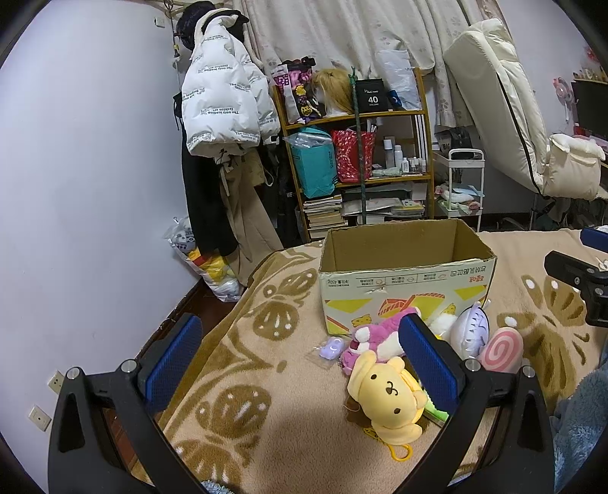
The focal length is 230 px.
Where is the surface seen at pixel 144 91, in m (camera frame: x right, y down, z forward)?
(-0.805, -0.808, 0.803)

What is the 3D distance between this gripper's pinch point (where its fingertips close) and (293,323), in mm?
283

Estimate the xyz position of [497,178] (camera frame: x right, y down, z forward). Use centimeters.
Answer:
(128.0, -45.0, 107.7)

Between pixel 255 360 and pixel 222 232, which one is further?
pixel 222 232

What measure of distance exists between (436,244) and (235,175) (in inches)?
34.71

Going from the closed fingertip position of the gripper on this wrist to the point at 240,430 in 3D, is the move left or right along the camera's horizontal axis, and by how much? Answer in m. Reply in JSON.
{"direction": "left", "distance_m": 0.078}

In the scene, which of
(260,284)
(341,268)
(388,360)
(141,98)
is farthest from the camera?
(141,98)

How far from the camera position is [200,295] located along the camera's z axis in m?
1.24

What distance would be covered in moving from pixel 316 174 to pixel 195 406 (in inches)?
39.03

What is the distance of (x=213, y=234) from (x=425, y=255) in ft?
2.88

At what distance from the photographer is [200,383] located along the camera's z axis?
1.008 feet

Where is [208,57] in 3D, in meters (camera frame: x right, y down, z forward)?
(-0.357, -0.739, 0.630)

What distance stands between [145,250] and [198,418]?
90.6 cm

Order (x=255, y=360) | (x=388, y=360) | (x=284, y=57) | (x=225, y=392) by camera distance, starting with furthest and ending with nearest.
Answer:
(x=284, y=57) > (x=255, y=360) > (x=225, y=392) > (x=388, y=360)

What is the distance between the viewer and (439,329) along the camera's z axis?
259mm

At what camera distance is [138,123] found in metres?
0.82

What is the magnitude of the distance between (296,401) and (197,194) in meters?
0.91

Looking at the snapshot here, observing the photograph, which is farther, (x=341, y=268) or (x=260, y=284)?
(x=260, y=284)

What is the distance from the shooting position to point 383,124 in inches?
45.20

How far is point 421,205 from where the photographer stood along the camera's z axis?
110.1 cm

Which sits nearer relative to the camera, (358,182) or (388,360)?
(388,360)

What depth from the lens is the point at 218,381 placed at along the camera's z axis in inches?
12.12

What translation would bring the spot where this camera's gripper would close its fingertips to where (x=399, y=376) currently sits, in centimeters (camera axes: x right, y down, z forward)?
(10.3, 10.0, 7.3)

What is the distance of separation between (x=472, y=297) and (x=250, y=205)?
3.279 feet

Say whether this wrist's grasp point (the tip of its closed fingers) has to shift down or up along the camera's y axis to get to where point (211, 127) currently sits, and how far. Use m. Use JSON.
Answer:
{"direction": "up", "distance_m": 0.422}

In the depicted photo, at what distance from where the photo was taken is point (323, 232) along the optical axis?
3.991 ft

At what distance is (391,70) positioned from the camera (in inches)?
31.46
